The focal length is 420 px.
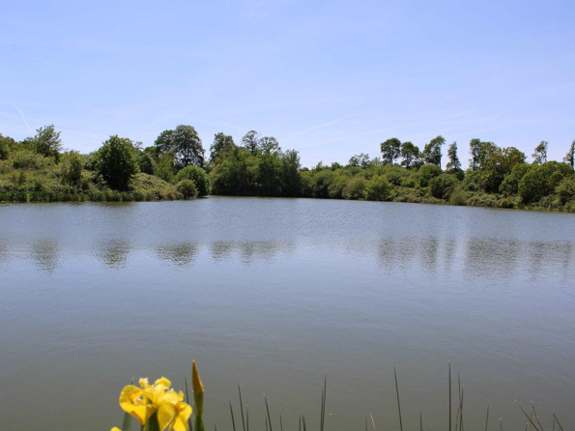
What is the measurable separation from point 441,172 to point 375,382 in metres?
64.3

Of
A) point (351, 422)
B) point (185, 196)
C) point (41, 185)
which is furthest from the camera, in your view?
point (185, 196)

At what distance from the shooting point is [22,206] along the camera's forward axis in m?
22.3

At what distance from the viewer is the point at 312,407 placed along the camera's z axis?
3821 millimetres

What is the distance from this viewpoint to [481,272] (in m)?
10.0

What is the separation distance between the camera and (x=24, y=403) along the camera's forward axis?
3.67 meters

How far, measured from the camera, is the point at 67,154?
35.0 meters

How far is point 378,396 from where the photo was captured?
403 centimetres

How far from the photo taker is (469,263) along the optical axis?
1117cm

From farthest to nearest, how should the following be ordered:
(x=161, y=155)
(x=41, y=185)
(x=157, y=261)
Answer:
(x=161, y=155), (x=41, y=185), (x=157, y=261)

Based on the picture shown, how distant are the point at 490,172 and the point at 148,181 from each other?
1648 inches

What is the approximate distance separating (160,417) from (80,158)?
3843 centimetres

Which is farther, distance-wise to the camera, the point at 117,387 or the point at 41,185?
the point at 41,185

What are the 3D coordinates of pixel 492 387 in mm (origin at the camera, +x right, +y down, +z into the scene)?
(2074, 1737, 4298)

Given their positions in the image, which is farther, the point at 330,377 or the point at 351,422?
the point at 330,377

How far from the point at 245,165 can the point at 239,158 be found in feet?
5.19

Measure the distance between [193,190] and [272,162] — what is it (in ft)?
70.8

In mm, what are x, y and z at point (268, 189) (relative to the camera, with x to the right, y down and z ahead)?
(-2921, -3851, 63024)

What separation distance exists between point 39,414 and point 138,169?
118 feet

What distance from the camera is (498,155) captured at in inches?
2131

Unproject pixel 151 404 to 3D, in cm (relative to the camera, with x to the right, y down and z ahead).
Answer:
(-18, 26, 57)

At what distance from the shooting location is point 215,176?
61468 millimetres

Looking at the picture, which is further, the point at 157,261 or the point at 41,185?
the point at 41,185
